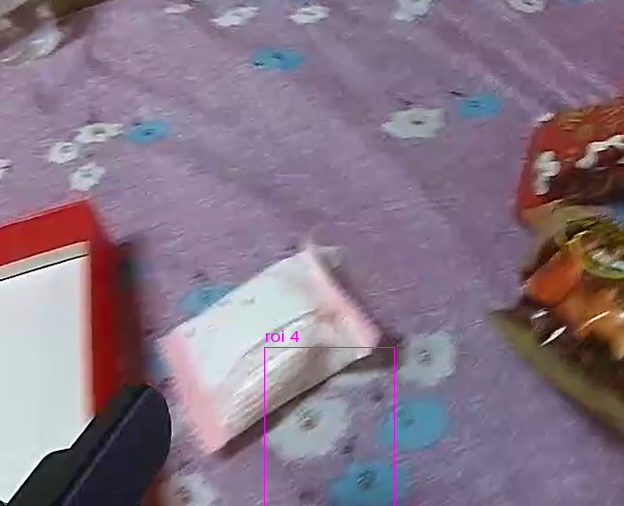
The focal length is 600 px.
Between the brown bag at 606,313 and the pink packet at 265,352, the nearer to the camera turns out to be the brown bag.
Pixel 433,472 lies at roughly seventeen centimetres from the camera.
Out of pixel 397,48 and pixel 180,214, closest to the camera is pixel 180,214.
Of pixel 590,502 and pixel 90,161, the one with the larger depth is pixel 90,161.
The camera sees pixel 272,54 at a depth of thirty-three centimetres.
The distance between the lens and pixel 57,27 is forty-two centimetres.
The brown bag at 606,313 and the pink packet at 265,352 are eleven centimetres apart.
